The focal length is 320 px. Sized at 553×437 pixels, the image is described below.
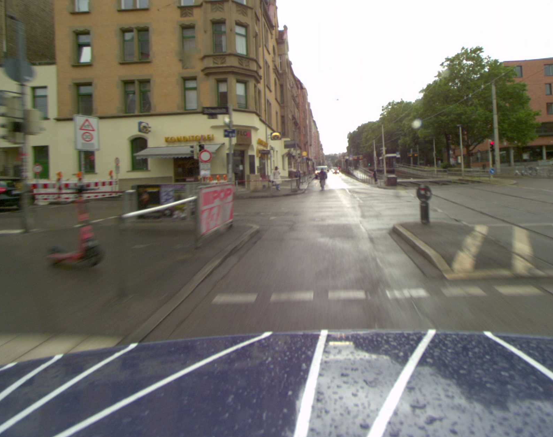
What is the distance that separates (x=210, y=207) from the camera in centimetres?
656

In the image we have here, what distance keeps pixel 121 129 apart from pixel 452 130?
41.8m

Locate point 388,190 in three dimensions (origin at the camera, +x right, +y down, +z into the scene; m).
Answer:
(8.84, -2.16, 23.62)

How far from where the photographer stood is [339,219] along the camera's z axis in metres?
10.9

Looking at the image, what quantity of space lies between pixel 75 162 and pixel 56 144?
1767mm

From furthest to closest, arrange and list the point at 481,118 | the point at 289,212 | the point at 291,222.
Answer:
1. the point at 481,118
2. the point at 289,212
3. the point at 291,222

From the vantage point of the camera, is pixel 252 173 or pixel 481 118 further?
pixel 481 118

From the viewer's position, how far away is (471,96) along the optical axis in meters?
35.6

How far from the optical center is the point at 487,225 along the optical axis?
886 centimetres

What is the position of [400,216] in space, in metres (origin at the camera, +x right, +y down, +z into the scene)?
(4.62, -0.06, 11.31)

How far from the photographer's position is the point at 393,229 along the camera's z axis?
909cm

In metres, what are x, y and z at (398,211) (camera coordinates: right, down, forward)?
(5.08, -0.25, 12.59)

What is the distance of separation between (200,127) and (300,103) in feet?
134

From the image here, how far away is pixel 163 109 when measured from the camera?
825 inches

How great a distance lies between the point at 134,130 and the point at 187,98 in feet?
12.7

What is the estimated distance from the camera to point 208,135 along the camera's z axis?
20637mm

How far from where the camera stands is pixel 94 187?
60.4 feet

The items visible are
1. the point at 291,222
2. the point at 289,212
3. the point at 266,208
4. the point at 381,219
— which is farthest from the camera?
the point at 266,208

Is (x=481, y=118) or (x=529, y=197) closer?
(x=529, y=197)

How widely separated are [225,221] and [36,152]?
2192cm

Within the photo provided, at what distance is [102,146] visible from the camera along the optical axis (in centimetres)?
2196

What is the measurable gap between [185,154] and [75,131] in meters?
5.97

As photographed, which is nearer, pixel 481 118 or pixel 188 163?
pixel 188 163
